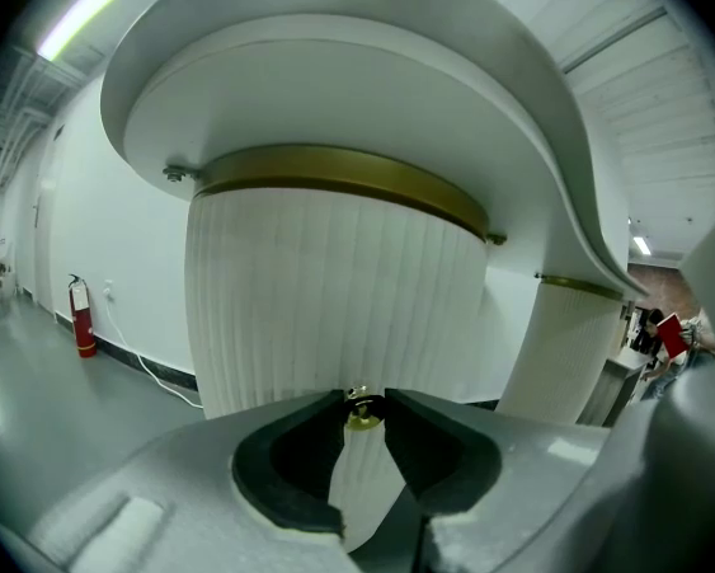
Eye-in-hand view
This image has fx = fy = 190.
Depth estimate for the point at <537, 325>, please.
Answer:
435 millimetres
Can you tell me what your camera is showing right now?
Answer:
A white, fluted piece of furniture with a gold band and a curved top stands in front of my gripper in a room with white walls and a grey floor.
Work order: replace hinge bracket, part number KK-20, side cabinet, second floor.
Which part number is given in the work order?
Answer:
KK-20
What distance is the point seen at <362, 414> from the camera at?
Answer:
92 millimetres
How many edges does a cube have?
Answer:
A cube has twelve edges.
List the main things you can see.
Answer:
Gripper jaws, white fluted columns, gold bands, curved white top, fire extinguisher, white cable, people
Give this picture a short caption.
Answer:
Gripper facing a white fluted column
